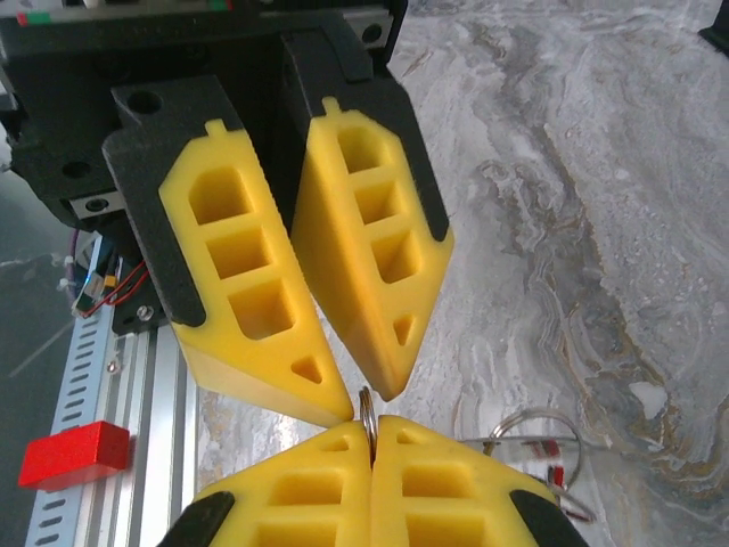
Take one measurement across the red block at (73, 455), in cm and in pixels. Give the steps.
Real span: about 3.9 cm
Edges: (66, 429), (81, 483)
Span in pixels = sqrt((81 - 66)^2 + (483 - 429)^2) = 56 px
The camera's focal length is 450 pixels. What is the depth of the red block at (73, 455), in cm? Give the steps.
Distance from the camera = focal length * real span / span in pixels = 450 * 3.9 / 56 = 31.3 cm
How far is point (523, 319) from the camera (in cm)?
30.4
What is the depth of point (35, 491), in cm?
32.7
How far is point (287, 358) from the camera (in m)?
0.084
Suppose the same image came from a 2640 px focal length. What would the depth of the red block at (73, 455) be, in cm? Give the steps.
Distance from the camera = focal length * real span / span in pixels = 2640 * 3.9 / 56 = 183.9 cm
